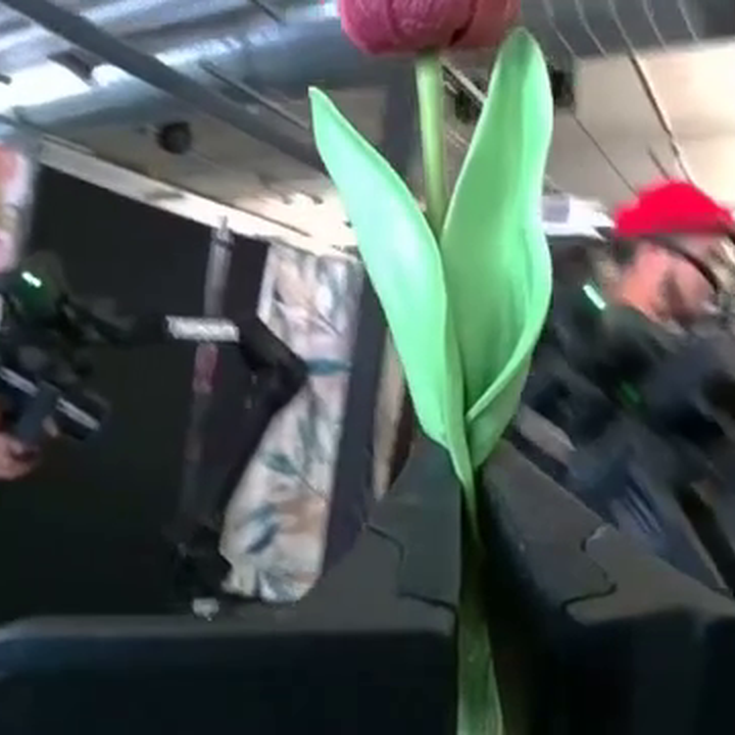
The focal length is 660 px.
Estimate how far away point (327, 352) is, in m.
3.352
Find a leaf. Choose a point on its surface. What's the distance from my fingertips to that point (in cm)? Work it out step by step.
Where the fingertips would meet: pixel (451, 474), depth: about 10.9 cm
Leaf: pixel (493, 241), depth: about 10.1 cm
Ahead = object depth - fingertip depth = 10.1 - 10.9 = -0.8 cm
Right of the fingertips: about 0.6 cm
Down from the fingertips: about -3.7 cm
Straight-line distance = sqrt(ahead^2 + right^2 + down^2) = sqrt((-0.8)^2 + 0.6^2 + (-3.7)^2) = 3.8 cm
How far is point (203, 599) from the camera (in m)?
0.887
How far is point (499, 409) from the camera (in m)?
0.096
